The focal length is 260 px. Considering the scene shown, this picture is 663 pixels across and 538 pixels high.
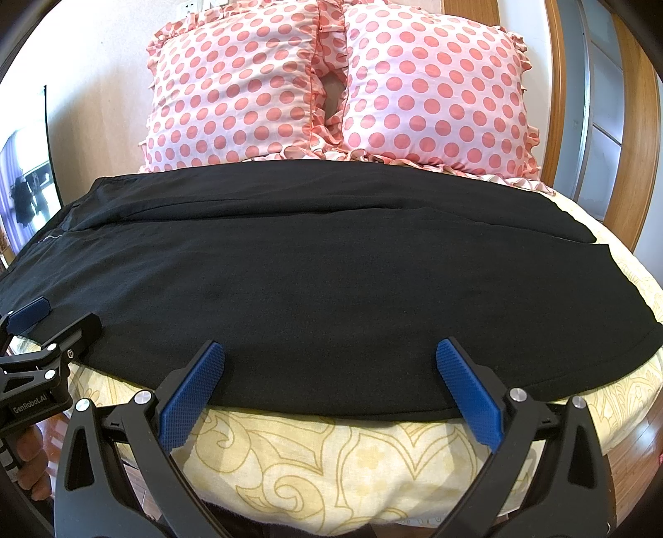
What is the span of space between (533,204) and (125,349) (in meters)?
0.451

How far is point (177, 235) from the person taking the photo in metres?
0.207

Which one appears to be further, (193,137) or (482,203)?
(193,137)

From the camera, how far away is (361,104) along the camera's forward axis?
39.4 centimetres

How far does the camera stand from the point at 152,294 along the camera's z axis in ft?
0.469

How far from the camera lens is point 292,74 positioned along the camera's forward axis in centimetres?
37.8

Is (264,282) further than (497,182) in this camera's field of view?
No

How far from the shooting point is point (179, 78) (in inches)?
14.48

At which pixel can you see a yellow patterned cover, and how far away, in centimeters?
(332,464), 7.3 centimeters

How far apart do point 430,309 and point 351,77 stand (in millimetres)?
475

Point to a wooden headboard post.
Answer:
(630, 137)

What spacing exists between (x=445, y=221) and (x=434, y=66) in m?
0.339

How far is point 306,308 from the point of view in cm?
13.4

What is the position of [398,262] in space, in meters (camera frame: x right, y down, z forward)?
(0.043, -0.005, 0.163)

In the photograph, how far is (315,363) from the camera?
10.8cm

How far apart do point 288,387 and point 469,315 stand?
3.97 inches

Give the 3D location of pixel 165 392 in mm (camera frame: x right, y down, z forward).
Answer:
(-56, 41, 65)

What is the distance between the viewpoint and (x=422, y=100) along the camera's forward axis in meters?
0.342

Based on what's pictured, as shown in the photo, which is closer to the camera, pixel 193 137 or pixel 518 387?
pixel 518 387
